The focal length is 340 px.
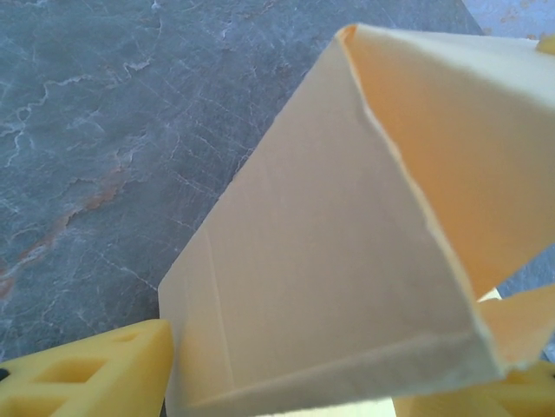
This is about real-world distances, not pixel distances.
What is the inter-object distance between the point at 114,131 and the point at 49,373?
9.9 centimetres

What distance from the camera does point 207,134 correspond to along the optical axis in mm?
164

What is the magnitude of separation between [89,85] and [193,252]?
0.093m

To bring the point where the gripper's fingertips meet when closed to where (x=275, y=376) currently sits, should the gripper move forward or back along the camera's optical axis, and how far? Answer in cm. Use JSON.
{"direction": "back", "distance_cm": 3.3}

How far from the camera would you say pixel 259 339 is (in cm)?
6.5

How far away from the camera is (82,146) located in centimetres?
13.0

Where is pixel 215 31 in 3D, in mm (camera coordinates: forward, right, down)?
(193, -33, -101)

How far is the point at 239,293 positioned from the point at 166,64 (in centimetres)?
13.6

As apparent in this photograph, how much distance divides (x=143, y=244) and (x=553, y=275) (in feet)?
1.217

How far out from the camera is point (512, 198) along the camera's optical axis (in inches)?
1.67

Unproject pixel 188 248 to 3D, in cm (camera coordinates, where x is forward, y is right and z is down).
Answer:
(10.1, -2.5, 1.2)

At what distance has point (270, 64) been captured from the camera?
208 mm

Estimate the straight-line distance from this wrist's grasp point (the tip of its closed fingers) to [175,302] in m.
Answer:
0.033

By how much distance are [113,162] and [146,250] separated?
0.124ft

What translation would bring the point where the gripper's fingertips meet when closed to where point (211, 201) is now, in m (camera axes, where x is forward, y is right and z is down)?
(0.058, -0.029, -0.038)

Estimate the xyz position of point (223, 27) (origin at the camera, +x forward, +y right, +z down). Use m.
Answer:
(0.198, -0.029, -0.106)

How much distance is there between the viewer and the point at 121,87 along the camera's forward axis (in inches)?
5.82

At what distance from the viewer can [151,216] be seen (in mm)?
134

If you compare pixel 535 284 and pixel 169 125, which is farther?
pixel 535 284

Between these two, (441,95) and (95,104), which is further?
(95,104)

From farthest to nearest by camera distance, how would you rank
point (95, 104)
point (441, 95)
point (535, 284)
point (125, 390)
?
point (535, 284) → point (95, 104) → point (125, 390) → point (441, 95)

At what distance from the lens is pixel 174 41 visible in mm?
174

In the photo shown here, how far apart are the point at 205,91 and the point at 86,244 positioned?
0.095m

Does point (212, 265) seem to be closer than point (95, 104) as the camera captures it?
Yes

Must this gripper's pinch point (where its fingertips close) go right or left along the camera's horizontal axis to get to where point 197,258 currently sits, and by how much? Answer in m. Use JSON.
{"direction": "left", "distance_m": 0.022}

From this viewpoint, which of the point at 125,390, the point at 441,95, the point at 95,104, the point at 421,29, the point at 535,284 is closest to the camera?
the point at 441,95

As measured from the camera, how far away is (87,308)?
111mm
